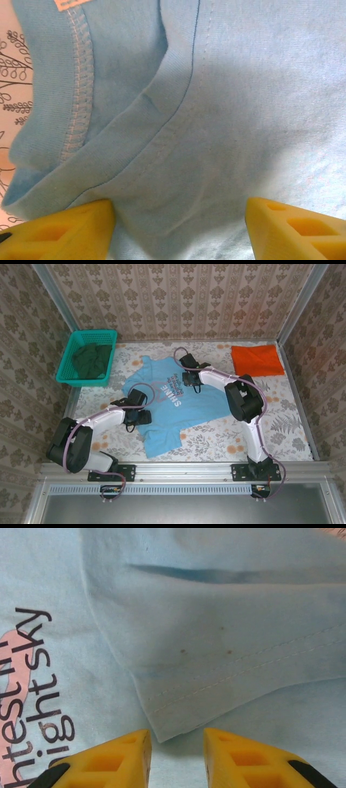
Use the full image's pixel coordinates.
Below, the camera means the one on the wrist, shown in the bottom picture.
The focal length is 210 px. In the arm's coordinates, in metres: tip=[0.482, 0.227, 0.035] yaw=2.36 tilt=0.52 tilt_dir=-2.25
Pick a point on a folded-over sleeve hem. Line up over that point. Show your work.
Folded-over sleeve hem: pixel (178, 715)
Spot straight below the gripper: (178, 733)
Error right in the picture ≈ 0.001 m
Error up in the picture ≈ 0.009 m
Picture right, in the arm's axes = (cos(yaw), sin(yaw)) = (cos(2.36), sin(2.36)) = (-0.710, 0.704)
Picture up, in the arm's axes = (-sin(yaw), cos(yaw)) = (-0.704, -0.710)
Move = error right · picture right + error up · picture up = 0.001 · (-0.710, 0.704) + 0.009 · (-0.704, -0.710) = (-0.007, -0.006) m
Goal = tip + move = (0.482, 0.227) + (-0.007, -0.006) = (0.475, 0.221) m
Distance to move = √((-0.007)² + (-0.006)²) = 0.009 m
Lined up to begin with (within 0.02 m)? 0.009 < 0.02, so yes
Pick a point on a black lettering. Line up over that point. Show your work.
Black lettering: pixel (35, 688)
Spot straight below the gripper: (178, 733)
Error right in the picture ≈ -0.074 m
Error up in the picture ≈ 0.022 m
Picture right, in the arm's axes = (cos(yaw), sin(yaw)) = (cos(2.36), sin(2.36)) = (-0.710, 0.704)
Picture up, in the arm's axes = (-sin(yaw), cos(yaw)) = (-0.704, -0.710)
Move = error right · picture right + error up · picture up = -0.074 · (-0.710, 0.704) + 0.022 · (-0.704, -0.710) = (0.037, -0.068) m
Goal = tip + move = (0.482, 0.227) + (0.037, -0.068) = (0.519, 0.159) m
Distance to move = √(0.037² + (-0.068)²) = 0.077 m
Lined up to begin with (within 0.02 m)? 0.077 ≥ 0.02, so no
